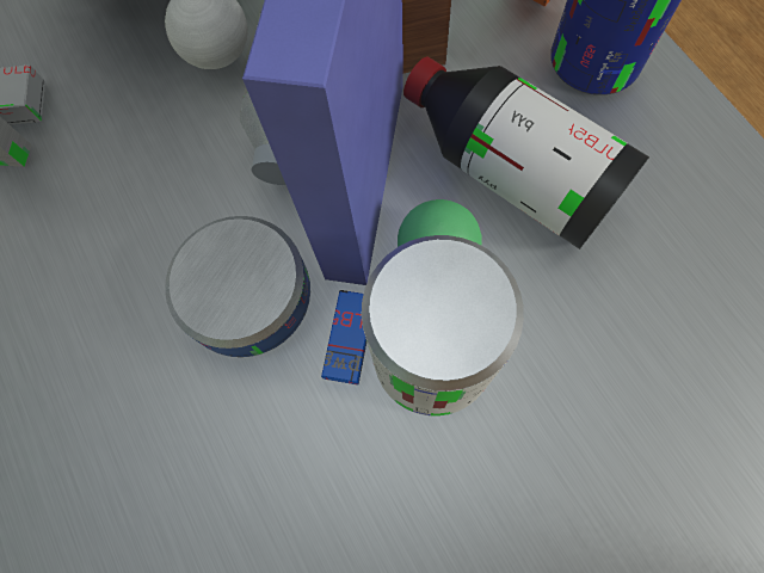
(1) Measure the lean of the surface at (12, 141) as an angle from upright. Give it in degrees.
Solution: Approx. 0°
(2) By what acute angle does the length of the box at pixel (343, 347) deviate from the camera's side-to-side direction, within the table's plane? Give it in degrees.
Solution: Approx. 80°
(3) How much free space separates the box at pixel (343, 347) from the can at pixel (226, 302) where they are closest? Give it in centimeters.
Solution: Approx. 1.8 centimetres
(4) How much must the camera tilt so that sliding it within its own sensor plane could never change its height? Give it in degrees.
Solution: Approx. 19°
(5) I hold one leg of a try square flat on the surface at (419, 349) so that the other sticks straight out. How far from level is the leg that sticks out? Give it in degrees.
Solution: Approx. 90°
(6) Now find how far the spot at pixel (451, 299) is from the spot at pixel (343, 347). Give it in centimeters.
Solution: Approx. 11.6 centimetres
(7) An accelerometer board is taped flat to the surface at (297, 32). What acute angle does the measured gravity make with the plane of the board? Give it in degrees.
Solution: Approx. 90°
